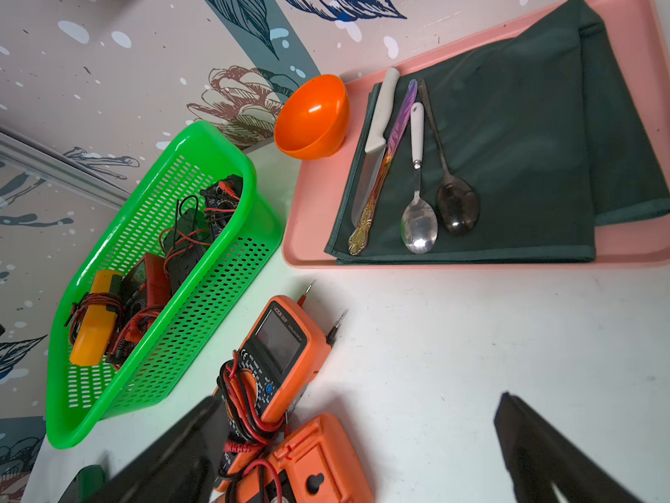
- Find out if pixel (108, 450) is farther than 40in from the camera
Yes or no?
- no
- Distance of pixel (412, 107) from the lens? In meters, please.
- 0.329m
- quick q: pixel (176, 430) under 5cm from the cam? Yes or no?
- no
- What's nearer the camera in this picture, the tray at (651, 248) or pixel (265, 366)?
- the tray at (651, 248)
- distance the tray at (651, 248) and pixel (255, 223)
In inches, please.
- 14.0in
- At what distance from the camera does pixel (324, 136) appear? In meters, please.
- 0.335m
